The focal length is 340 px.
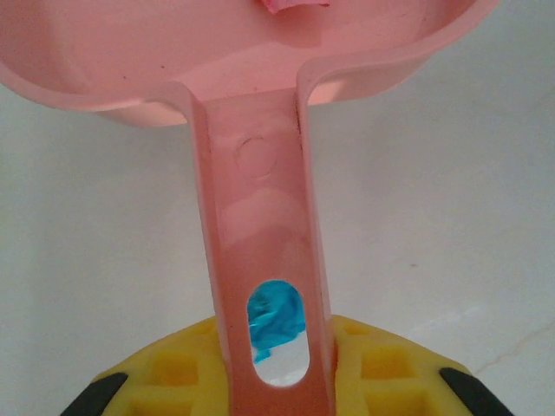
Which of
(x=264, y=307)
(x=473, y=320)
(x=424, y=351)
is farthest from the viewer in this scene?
(x=473, y=320)

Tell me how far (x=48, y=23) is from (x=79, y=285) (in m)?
0.147

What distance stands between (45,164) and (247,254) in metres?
0.186

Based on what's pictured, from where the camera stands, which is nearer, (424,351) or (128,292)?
(424,351)

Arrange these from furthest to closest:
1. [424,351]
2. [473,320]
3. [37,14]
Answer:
[473,320] → [37,14] → [424,351]

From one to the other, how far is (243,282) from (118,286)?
15.4 centimetres

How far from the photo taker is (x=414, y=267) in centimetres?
21.5

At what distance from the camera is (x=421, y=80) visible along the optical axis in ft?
0.739

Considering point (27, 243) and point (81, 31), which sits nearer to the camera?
point (81, 31)

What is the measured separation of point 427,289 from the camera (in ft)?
0.705

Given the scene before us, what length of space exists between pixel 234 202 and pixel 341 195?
14.5 cm

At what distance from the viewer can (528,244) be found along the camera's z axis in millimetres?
222

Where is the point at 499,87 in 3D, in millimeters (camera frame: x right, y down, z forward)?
(150, -82, 229)

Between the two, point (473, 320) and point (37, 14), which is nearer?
point (37, 14)

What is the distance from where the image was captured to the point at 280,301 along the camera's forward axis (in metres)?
0.190

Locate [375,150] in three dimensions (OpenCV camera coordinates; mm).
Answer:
(63, -37, 219)

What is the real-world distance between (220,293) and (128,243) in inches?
5.94

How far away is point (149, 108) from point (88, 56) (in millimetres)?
53

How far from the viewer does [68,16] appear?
11.0cm

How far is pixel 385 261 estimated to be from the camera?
214 mm

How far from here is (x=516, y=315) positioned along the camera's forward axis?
21.8 centimetres

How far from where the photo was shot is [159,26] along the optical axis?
0.110 meters

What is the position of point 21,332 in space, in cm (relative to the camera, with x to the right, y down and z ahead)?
(-14.9, 7.2, 19.6)
